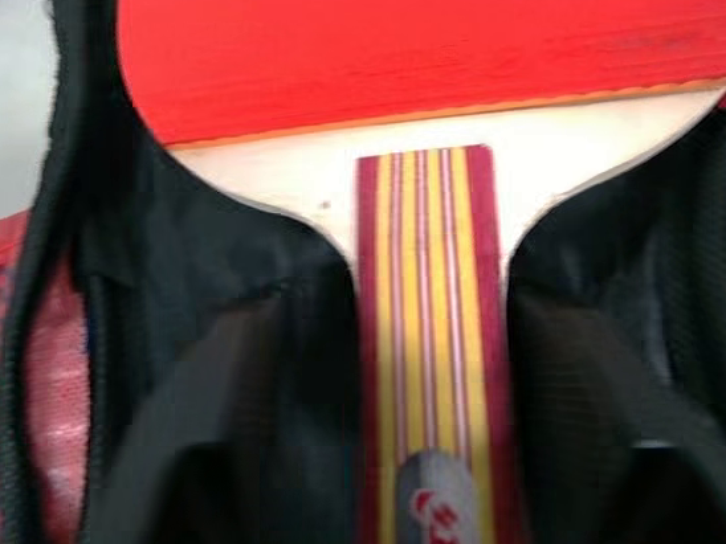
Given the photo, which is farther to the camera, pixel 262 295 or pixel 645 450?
pixel 262 295

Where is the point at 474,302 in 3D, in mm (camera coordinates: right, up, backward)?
(18, -5, -88)

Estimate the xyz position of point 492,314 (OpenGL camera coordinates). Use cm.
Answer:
(2.1, -0.7, -8.7)

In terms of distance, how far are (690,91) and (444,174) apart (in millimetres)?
49

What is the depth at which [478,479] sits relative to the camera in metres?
0.076

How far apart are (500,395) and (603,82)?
0.210ft

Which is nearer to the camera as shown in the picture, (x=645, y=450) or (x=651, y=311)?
(x=645, y=450)

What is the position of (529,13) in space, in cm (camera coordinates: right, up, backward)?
(3.3, 5.2, -10.4)

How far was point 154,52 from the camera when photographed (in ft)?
0.376

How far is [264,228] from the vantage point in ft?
0.374

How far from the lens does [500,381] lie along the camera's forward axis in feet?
0.270

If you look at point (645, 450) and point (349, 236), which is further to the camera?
point (349, 236)

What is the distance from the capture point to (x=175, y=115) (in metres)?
0.112

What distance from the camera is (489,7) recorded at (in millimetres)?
106

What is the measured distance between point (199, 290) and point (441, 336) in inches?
2.08

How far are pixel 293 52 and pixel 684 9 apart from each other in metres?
0.077

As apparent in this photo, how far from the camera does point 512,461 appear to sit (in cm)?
7.8

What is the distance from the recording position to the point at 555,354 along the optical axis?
76mm

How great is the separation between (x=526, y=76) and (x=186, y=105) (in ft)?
0.236

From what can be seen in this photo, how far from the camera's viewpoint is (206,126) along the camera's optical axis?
11.1 cm
